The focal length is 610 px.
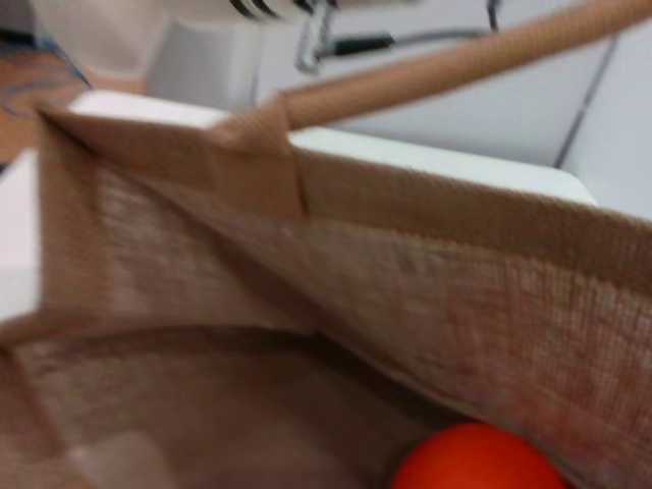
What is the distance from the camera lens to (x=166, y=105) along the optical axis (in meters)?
0.707

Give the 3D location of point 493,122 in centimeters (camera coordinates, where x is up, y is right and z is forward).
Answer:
(15.3, 20.0, 77.0)

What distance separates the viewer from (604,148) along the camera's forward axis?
0.727 m

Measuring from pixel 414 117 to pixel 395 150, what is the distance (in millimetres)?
66

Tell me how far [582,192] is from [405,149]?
0.211 m

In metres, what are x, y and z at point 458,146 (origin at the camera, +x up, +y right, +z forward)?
(0.126, 0.159, 0.781)

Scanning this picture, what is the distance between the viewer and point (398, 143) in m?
0.740

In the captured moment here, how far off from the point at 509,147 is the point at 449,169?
0.131 m

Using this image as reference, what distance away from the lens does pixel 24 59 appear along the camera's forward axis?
247.2cm

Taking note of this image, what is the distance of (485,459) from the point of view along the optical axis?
251 mm

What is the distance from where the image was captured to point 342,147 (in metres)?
0.701

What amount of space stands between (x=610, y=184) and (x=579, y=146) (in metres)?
0.084

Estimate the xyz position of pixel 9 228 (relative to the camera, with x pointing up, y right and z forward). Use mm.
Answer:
(13, -236, 454)

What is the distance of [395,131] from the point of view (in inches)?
30.20

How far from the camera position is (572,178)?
751mm

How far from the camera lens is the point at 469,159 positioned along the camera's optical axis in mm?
740
